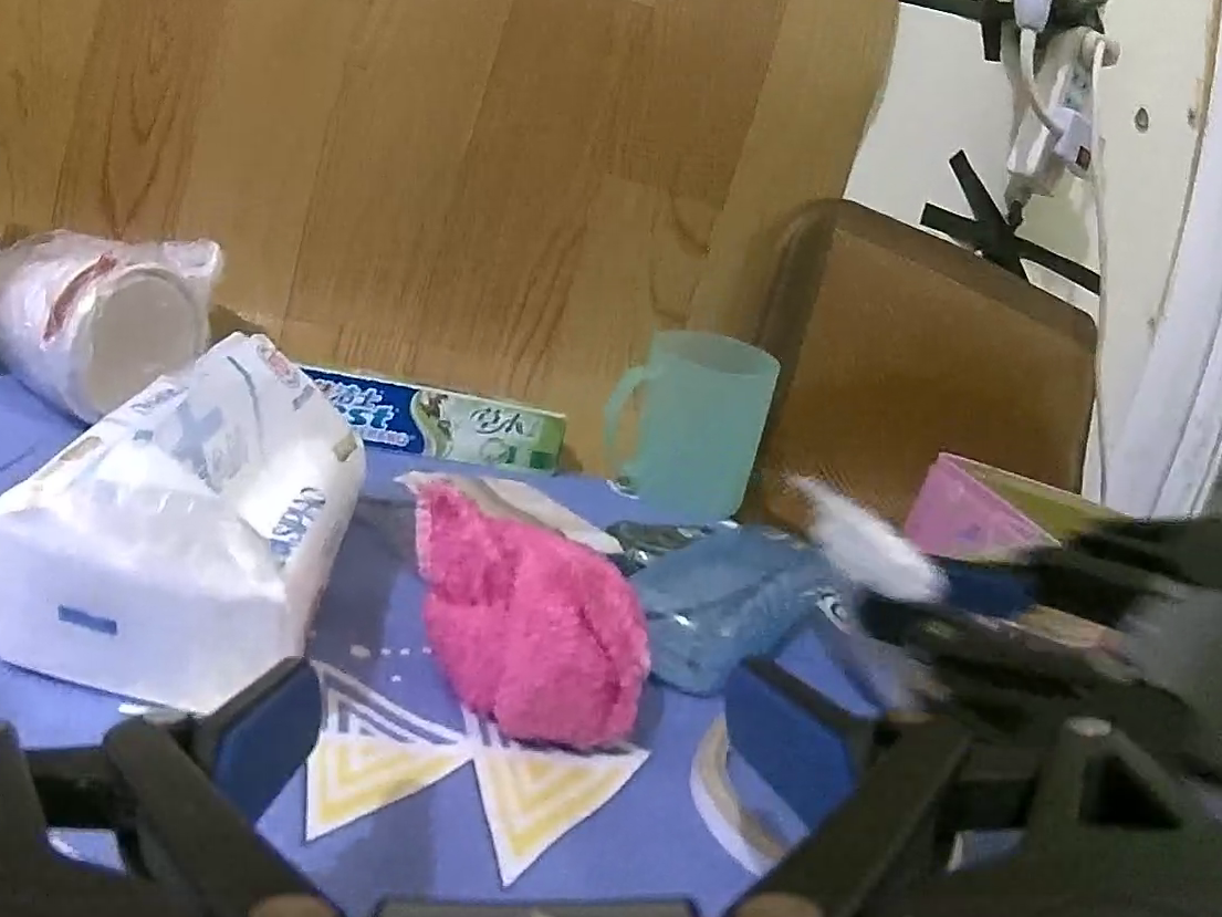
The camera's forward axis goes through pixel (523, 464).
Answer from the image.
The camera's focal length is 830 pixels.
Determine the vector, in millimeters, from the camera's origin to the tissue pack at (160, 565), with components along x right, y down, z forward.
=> (-89, 21, 181)
